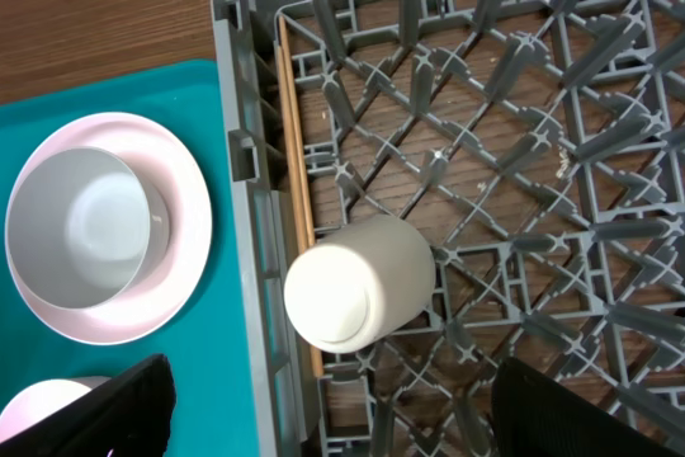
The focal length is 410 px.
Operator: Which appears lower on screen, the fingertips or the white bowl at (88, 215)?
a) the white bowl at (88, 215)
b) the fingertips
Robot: b
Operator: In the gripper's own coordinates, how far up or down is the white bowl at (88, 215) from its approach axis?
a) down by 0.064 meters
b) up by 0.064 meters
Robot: a
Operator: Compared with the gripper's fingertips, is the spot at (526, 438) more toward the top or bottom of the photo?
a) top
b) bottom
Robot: b
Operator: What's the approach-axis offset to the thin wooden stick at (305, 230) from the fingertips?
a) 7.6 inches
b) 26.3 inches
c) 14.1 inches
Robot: a
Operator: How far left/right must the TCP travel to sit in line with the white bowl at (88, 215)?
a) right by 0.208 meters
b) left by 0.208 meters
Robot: b
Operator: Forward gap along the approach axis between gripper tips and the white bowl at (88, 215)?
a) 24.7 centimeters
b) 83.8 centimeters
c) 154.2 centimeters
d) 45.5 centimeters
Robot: a
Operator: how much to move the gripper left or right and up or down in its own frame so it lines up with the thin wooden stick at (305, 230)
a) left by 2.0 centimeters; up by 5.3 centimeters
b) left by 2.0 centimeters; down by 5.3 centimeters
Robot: b
